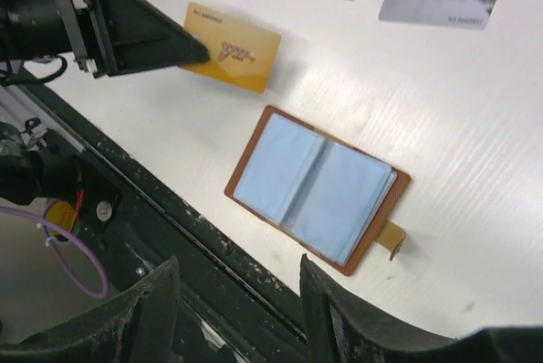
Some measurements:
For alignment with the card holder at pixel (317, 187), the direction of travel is right.
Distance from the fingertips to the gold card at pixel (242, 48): 0.235 m.
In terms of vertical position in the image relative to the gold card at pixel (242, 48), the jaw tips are further down.
